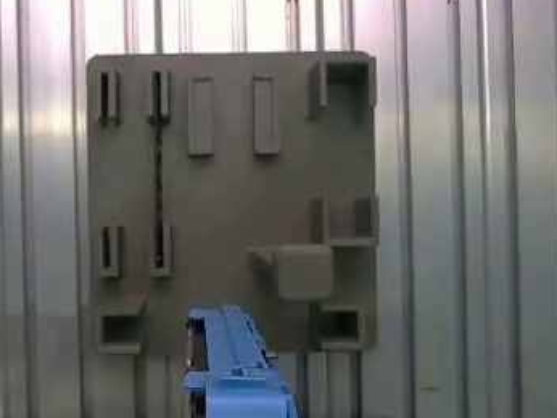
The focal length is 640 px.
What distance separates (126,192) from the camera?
451mm

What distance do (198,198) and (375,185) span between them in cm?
13.2

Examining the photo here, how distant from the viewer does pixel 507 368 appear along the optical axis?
1.624 feet

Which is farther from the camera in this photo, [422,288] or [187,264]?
[422,288]

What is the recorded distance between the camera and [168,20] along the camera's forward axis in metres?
0.467

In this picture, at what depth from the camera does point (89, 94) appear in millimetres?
437

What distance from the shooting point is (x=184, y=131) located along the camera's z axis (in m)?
0.456

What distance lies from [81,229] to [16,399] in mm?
135

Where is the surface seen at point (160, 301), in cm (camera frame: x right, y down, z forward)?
(-8.6, 6.7, 45.5)

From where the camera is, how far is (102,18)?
1.510 feet

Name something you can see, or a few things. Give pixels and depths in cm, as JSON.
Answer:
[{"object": "plate", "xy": [234, 166], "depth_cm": 46.1}]

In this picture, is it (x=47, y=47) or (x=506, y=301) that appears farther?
(x=506, y=301)

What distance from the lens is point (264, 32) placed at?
476 millimetres

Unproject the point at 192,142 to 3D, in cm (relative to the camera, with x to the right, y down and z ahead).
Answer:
(-6.1, -4.7, 44.7)

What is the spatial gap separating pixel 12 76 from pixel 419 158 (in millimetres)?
306

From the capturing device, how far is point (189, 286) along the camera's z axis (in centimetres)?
45.8

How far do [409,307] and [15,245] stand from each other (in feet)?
0.966
